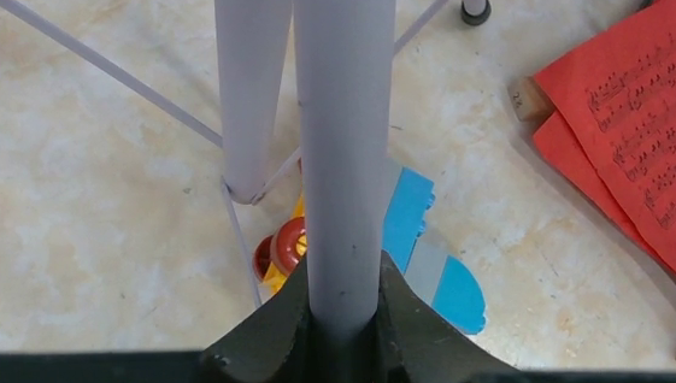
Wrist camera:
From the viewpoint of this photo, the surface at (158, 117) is 297 millimeters away.
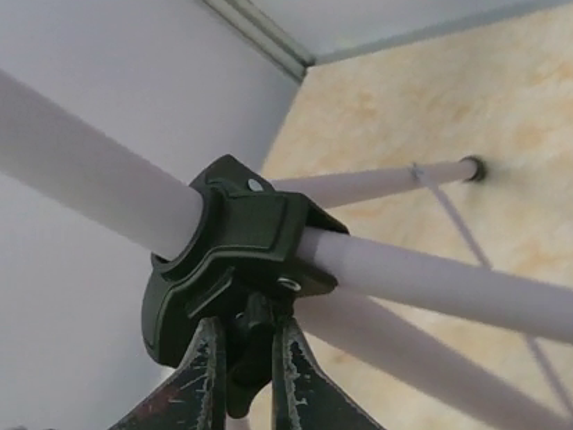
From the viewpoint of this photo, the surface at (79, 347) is 636 millimeters away.
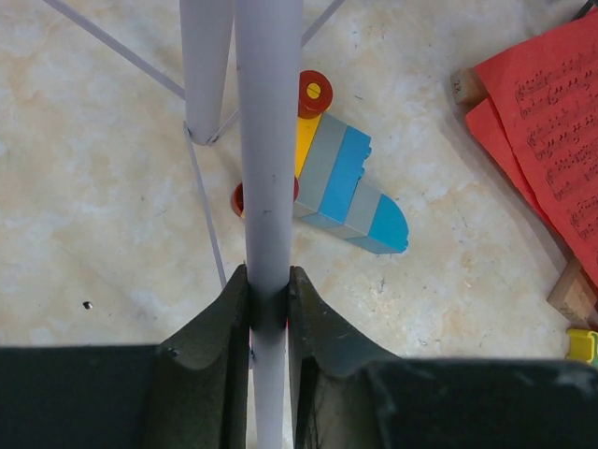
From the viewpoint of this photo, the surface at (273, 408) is 157 millimeters away.
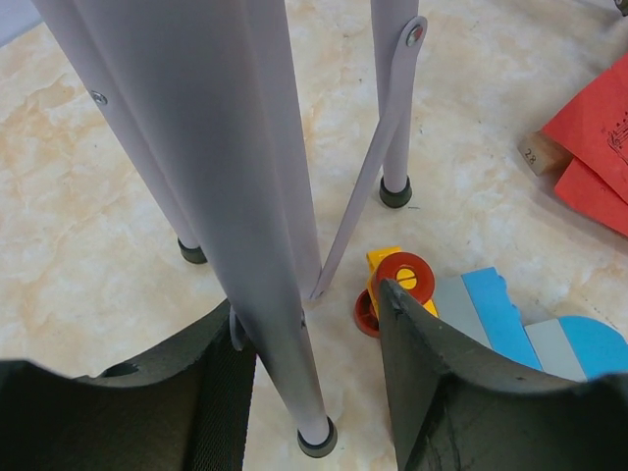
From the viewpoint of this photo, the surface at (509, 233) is 258 millimeters away.
